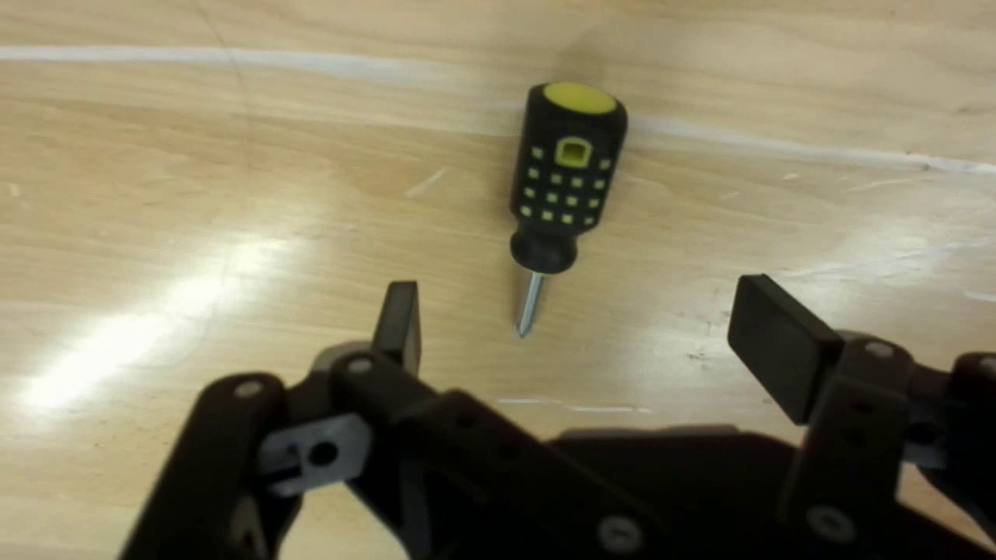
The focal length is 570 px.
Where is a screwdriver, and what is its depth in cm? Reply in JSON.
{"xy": [576, 115], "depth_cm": 16.2}
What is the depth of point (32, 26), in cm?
19.1
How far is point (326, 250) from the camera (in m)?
0.225
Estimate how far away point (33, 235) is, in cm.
23.1
